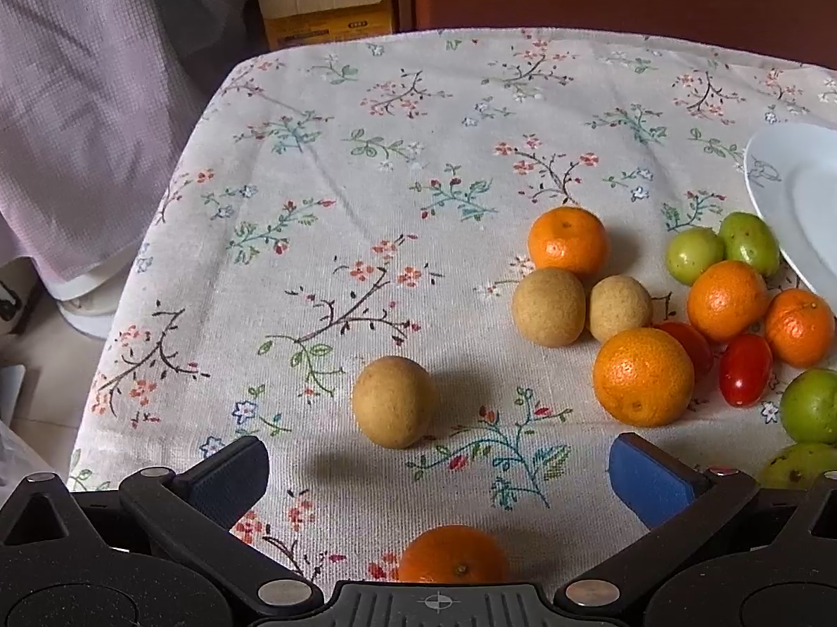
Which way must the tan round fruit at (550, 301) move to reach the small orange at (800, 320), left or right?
Right
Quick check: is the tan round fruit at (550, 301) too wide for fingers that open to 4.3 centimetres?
Nope
